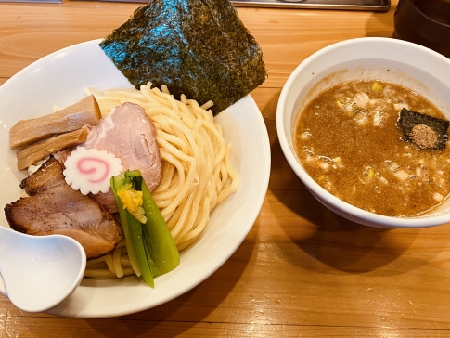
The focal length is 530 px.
**Give an estimate of the overall length of the yellow pickled vegetable @ (x=132, y=201). Use cm. A rough figure will do. Tell me briefly.**
3 cm, roughly.

**Please report the distance between the lens and the yellow pickled vegetable @ (x=132, y=201). Use cm. A rough figure will do. Tell me briefly.**
It's roughly 33 cm from the lens.

**Say how far the white dipping bowl @ (x=423, y=83) is from the yellow pickled vegetable @ (x=132, y=201). Use cm. A rough figure will do. Tell me briefly.**
About 25 cm, straight-line.

